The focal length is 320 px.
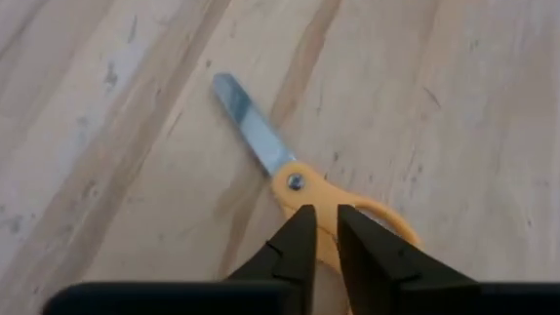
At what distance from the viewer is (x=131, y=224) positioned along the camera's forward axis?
0.12 metres

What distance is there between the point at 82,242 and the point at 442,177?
0.14 m

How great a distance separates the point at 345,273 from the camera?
0.09 meters

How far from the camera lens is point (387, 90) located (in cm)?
13.9

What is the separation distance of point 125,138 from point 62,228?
38 millimetres

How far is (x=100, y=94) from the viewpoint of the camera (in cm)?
12.9

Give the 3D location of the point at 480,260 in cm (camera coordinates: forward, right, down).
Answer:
(12.3, 8.1, 4.2)

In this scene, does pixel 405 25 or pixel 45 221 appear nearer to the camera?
pixel 45 221

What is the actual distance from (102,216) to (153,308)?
95 mm

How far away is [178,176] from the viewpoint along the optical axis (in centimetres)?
12.2

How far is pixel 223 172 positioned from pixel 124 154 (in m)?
0.04

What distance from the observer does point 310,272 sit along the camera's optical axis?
0.230ft

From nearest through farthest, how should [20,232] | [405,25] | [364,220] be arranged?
[364,220], [20,232], [405,25]

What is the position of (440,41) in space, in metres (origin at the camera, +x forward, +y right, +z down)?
(0.149, 0.077, -0.056)

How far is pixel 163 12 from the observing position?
0.462ft

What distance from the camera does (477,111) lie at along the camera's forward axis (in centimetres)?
14.0

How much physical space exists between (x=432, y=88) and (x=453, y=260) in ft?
0.25

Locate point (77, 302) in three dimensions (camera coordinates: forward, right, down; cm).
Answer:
(3.6, -2.3, 1.6)

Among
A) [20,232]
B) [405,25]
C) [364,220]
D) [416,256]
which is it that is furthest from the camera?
[405,25]

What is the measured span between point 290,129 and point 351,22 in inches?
2.41

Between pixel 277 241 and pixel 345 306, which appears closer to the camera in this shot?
pixel 277 241

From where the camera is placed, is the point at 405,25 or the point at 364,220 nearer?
the point at 364,220

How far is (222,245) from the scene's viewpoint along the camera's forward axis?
11.7cm
